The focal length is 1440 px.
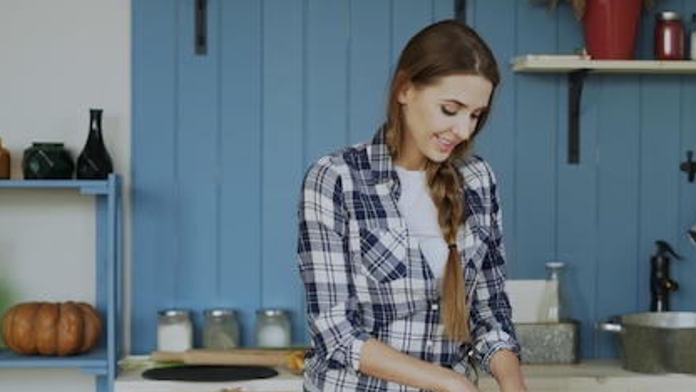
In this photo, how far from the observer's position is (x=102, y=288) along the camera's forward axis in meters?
4.22

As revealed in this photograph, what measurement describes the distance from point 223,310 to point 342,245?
162 cm

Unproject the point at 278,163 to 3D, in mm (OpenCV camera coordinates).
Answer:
(-205, -96, 4257)

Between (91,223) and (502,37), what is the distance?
4.38 ft

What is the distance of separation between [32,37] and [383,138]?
5.94 feet

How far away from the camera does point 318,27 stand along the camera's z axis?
426 cm

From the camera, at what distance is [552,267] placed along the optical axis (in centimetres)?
422

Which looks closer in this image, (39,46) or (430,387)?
(430,387)

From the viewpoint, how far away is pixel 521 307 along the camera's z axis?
426 cm

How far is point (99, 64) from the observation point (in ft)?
13.9

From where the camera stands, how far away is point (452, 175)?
2754 mm

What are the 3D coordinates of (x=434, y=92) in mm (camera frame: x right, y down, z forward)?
(158, -189, 2641)

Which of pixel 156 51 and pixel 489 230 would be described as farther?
pixel 156 51

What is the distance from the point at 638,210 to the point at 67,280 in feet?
5.64

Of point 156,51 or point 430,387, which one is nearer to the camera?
point 430,387

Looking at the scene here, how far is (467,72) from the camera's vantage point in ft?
8.60

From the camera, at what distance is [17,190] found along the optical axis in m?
4.23

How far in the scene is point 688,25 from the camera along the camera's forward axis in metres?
4.32

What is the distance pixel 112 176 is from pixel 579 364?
4.73ft

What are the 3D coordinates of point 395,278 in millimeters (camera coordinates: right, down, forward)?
(89, 155, 2692)

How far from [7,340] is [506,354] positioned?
1.77 metres
